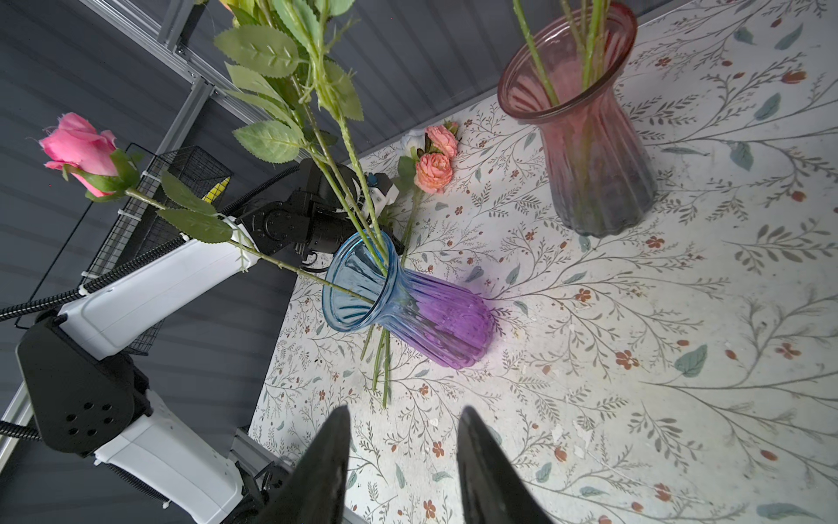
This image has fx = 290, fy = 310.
- If you swept your gaze across the photo from one side edge to the other, which edge, right or left, should you start from to reach the red vase as late as possible?
- left
- Seen from the wrist camera, if a straight sideways move brings the gripper against the red vase, which side of the red vase, left or right, gets touched?
- left
